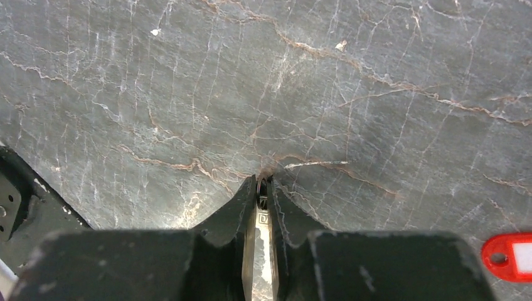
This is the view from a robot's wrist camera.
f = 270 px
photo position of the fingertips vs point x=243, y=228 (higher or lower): higher
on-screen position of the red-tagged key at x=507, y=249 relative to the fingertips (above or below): below
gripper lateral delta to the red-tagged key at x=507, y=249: right: 109 mm
